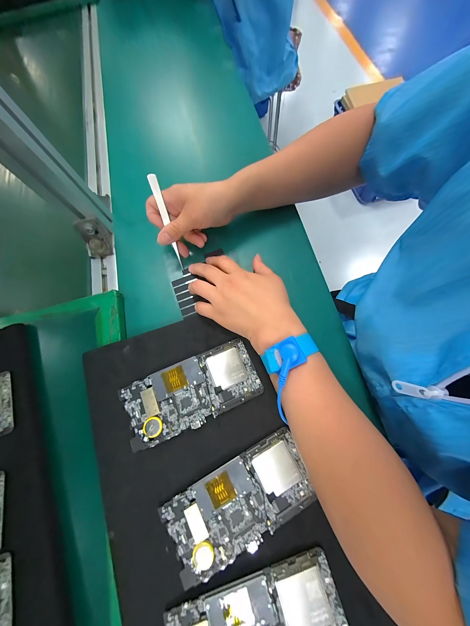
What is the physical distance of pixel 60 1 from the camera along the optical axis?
484 mm

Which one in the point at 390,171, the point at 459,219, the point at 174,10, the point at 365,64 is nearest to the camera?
the point at 459,219

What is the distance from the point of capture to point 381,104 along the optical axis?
0.780 ft

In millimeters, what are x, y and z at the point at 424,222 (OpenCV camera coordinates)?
(180, -86, 192)

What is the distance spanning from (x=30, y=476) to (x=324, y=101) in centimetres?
200.5

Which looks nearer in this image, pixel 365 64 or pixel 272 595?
pixel 272 595

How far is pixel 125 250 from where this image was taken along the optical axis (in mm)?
325

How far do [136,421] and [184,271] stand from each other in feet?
0.665

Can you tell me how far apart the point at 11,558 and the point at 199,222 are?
40.1cm

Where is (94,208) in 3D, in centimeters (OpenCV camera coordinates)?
(-20.6, -15.3, 29.6)

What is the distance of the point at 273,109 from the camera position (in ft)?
3.231

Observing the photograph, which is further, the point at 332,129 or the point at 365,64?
the point at 365,64

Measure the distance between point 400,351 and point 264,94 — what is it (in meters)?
1.032

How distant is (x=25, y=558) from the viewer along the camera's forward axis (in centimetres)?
19.8

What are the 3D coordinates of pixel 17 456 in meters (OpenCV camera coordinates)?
(-0.237, 0.156, 0.220)

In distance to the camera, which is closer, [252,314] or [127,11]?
[252,314]

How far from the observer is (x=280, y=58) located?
2.249ft

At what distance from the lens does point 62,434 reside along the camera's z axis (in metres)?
0.226

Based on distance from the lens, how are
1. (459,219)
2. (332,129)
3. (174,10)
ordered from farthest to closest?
(174,10) → (332,129) → (459,219)

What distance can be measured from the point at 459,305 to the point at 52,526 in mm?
437

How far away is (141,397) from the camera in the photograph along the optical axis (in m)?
0.233

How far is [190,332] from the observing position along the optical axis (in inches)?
10.37

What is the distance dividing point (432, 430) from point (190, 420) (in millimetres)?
217
